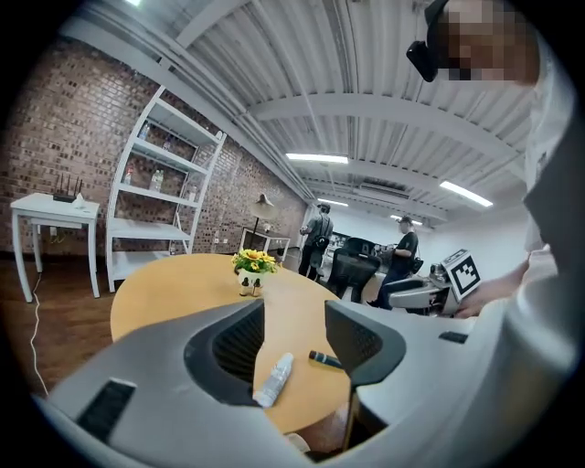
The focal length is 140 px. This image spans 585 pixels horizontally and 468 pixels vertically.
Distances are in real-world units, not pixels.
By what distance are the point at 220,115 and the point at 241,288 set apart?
9.115ft

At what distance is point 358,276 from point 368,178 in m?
3.28

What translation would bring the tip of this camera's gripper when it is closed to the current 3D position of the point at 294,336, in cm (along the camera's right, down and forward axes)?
(-1.0, 29.1, 26.7)

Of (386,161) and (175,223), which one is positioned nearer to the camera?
(175,223)

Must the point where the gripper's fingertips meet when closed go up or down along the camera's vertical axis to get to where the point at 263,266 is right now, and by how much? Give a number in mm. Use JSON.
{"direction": "down", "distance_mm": 119}

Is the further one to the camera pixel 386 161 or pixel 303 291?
pixel 386 161

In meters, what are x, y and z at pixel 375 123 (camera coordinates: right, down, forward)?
(1.262, -1.677, 1.679)

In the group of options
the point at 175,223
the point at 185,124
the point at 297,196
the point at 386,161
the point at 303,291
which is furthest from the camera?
the point at 297,196

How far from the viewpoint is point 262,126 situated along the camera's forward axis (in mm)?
2528

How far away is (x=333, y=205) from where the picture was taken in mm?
5470

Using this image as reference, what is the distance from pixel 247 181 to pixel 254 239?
1540 millimetres

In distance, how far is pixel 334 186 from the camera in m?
4.29

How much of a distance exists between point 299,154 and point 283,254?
2.68m

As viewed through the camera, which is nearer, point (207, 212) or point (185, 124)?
point (185, 124)

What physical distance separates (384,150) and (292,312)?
3.10m

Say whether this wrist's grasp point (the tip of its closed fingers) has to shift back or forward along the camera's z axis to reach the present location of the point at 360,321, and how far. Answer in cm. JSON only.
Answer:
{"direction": "back", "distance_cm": 3.9}

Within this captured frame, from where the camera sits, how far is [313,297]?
698 millimetres

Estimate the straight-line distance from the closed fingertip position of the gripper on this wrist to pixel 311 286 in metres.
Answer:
0.80

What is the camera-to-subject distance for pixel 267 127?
257.0cm

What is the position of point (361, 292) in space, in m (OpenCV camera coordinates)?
(0.739, 0.698, 1.380)

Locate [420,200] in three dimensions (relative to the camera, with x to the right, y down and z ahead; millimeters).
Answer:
(4022, -941, 3509)

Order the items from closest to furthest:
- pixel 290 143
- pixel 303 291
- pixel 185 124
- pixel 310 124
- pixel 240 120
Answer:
pixel 303 291 → pixel 185 124 → pixel 240 120 → pixel 310 124 → pixel 290 143

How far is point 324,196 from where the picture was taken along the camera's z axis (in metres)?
5.36

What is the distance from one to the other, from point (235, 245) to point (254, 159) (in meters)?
2.05

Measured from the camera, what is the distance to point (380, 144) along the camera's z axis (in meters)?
2.10

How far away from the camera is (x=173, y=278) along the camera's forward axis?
0.44 meters

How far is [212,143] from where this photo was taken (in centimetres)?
150.7
